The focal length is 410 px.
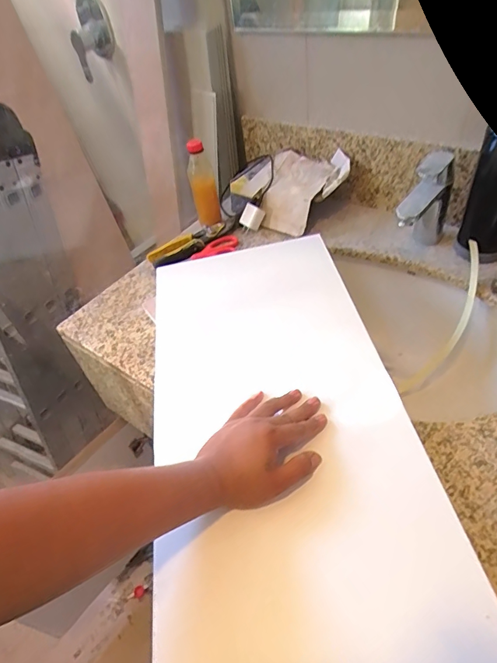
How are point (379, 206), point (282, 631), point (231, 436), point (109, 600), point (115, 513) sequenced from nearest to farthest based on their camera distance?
point (115, 513) < point (282, 631) < point (231, 436) < point (379, 206) < point (109, 600)

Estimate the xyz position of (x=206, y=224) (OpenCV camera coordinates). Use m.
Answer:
(-0.089, -0.225, 0.876)

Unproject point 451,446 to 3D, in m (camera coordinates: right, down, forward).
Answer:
(0.242, 0.137, 0.493)

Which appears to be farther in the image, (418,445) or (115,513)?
(418,445)

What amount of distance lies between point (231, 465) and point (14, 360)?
0.514 m

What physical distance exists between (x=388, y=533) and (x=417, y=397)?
16.17 inches

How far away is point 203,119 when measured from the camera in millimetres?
911

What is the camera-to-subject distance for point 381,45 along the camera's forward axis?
68.6 centimetres

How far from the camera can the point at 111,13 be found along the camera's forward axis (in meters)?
1.009

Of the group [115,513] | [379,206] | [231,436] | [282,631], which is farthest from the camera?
[379,206]

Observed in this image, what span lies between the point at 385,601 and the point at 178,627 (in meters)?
0.187

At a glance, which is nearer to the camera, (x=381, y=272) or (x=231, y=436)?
(x=231, y=436)

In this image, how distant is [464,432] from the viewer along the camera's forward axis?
0.503 metres

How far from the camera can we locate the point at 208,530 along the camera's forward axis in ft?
1.385

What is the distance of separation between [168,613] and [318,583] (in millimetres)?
141

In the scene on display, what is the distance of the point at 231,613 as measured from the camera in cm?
38.0

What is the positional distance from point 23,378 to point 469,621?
744 millimetres

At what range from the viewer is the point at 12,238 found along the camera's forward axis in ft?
3.148

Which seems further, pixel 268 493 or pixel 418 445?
pixel 418 445

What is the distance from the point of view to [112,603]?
1175mm

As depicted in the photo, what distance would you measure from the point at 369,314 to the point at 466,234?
217mm

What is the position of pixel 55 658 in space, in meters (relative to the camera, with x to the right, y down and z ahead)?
(-0.513, 0.869, 1.104)

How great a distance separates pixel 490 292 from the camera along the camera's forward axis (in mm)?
661
